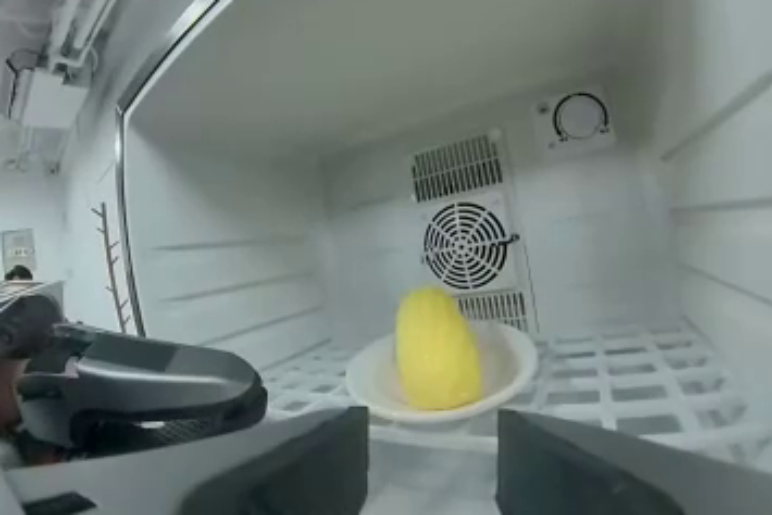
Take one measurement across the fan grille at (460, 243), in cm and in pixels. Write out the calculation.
Actual size ≈ 8.5 cm
Opposite edges: (426, 226), (504, 265)
Apparent size = √((504 − 426)² + (265 − 226)²) = 87 px
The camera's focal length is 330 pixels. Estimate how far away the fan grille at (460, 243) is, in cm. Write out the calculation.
Distance from the camera = focal length × actual size / apparent size = 330 × 8.5 / 87 = 32.2 cm
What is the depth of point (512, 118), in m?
0.282
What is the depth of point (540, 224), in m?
0.283
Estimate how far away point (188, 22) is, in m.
0.144
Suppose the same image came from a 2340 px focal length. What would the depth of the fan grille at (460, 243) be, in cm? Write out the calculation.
Distance from the camera = focal length × actual size / apparent size = 2340 × 8.5 / 87 = 228.6 cm
